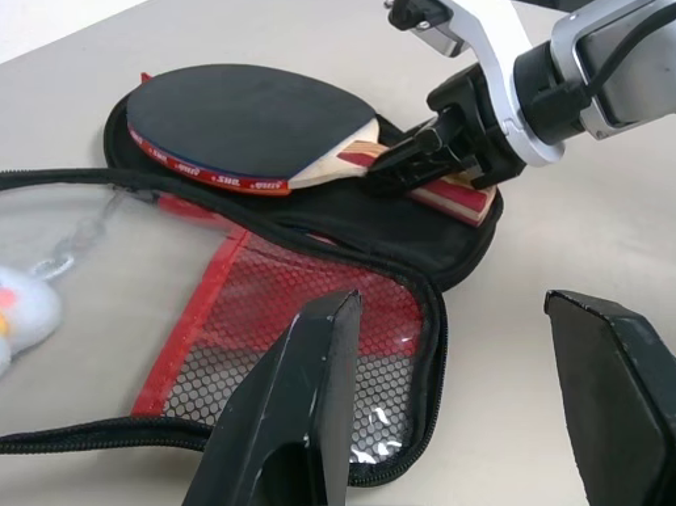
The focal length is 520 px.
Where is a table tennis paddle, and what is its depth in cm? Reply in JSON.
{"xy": [230, 104], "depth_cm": 34.7}
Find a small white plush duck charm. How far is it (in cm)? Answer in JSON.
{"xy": [25, 303], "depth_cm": 22.6}
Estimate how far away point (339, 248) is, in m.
0.281
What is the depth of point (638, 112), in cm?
23.8
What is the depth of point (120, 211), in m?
0.292
